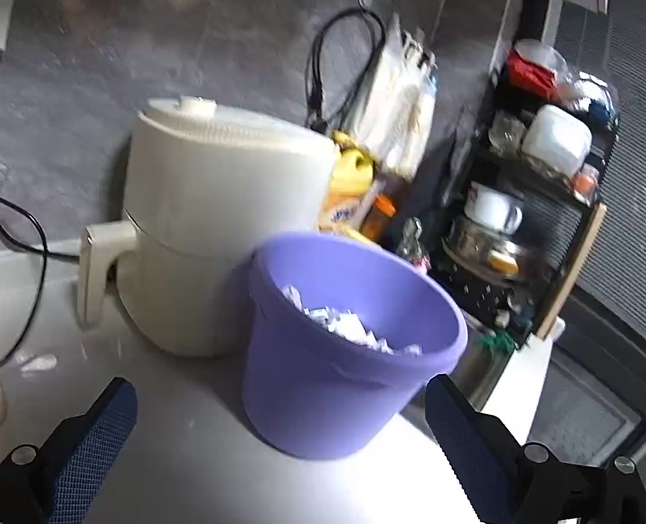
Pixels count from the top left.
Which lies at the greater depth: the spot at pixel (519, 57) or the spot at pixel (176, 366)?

the spot at pixel (519, 57)

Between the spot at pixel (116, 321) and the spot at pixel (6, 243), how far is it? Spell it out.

eighteen centimetres

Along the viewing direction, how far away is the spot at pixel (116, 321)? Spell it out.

thirty-eight centimetres

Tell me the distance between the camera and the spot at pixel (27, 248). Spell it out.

thirty-four centimetres

